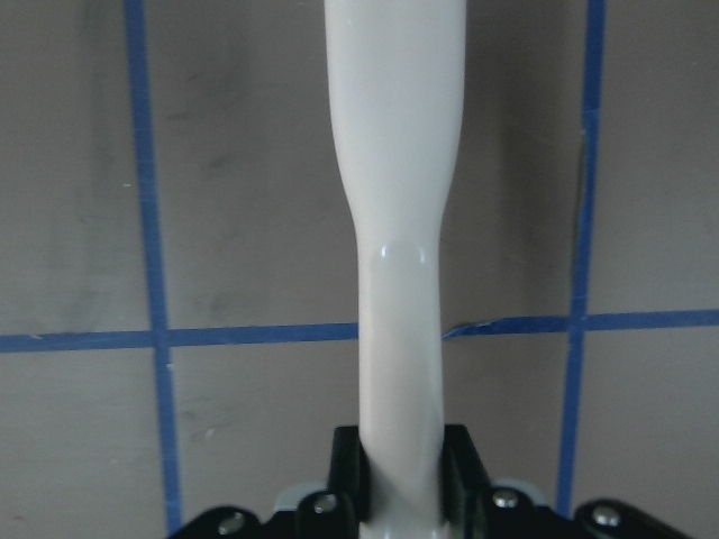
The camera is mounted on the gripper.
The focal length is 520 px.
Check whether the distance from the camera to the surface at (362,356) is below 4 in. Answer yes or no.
no
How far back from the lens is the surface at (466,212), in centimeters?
approx. 28 cm
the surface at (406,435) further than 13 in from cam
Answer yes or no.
no
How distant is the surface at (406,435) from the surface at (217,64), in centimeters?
approx. 21 cm
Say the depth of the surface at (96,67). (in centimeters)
approx. 26 cm
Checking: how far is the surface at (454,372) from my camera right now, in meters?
approx. 0.30 m
